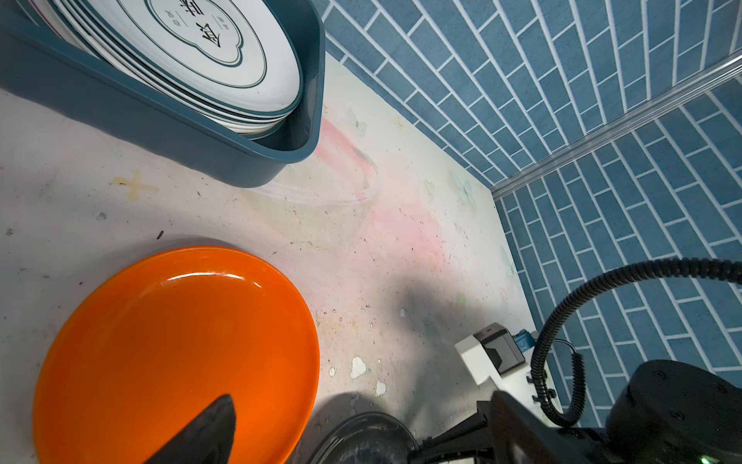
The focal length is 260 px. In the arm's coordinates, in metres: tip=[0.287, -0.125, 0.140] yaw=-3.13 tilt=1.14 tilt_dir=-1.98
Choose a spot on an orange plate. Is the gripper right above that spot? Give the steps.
Orange plate: pixel (197, 326)
Going straight down, the gripper lands at: (230, 409)
Offset right in the image ~ -0.034 m
Offset up in the image ~ 0.045 m
Image right, in the arm's axes = (cos(yaw), sin(yaw)) = (cos(-3.13), sin(-3.13)) = (-1.000, -0.012)
Image up, in the arm's axes = (-sin(yaw), cos(yaw)) = (0.012, -1.000)
Move = offset right * image right + offset up * image up = -0.034 * (-1.000, -0.012) + 0.045 * (0.012, -1.000) = (0.035, -0.045) m
New position = tip + move = (0.287, -0.125) + (0.035, -0.045) = (0.322, -0.170) m
Length of the move = sqrt(0.035**2 + (-0.045)**2) = 0.057 m
Lined up (within 0.02 m)? 0.057 >= 0.02, so no
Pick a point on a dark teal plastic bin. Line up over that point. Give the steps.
Dark teal plastic bin: pixel (50, 73)
Going straight down, the gripper lands at: (230, 409)
Offset right in the image ~ -0.138 m
Offset up in the image ~ 0.140 m
Image right, in the arm's axes = (cos(yaw), sin(yaw)) = (cos(-3.13), sin(-3.13)) = (-1.000, -0.012)
Image up, in the arm's axes = (-sin(yaw), cos(yaw)) = (0.012, -1.000)
Move = offset right * image right + offset up * image up = -0.138 * (-1.000, -0.012) + 0.140 * (0.012, -1.000) = (0.140, -0.138) m
New position = tip + move = (0.287, -0.125) + (0.140, -0.138) = (0.427, -0.263) m
Length of the move = sqrt(0.140**2 + (-0.138)**2) = 0.197 m
Lined up before the move (within 0.02 m)? 0.197 >= 0.02, so no
